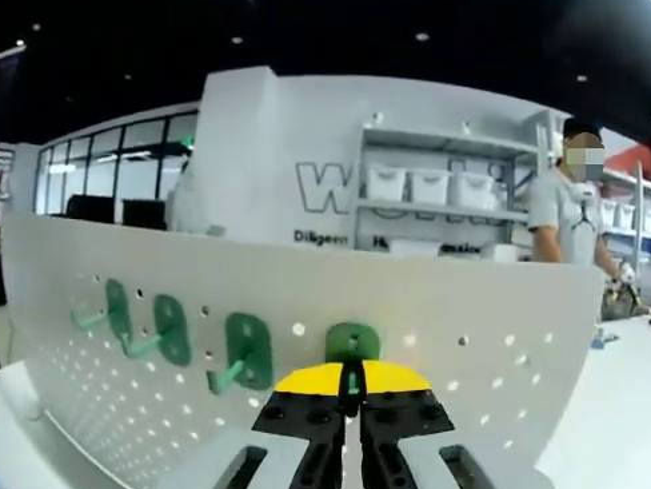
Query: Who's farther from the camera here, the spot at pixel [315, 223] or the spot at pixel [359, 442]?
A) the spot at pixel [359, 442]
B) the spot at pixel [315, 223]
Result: B
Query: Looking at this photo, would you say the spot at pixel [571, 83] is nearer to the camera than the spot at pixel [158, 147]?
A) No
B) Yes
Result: B
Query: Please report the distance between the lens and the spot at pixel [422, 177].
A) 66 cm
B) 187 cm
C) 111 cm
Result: B
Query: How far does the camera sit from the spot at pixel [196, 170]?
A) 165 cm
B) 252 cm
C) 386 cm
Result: B
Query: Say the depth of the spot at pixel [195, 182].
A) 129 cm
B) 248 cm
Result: B
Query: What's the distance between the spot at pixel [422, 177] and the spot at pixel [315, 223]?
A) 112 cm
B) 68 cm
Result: A
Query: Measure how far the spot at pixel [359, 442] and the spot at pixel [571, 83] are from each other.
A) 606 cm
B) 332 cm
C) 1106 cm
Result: B
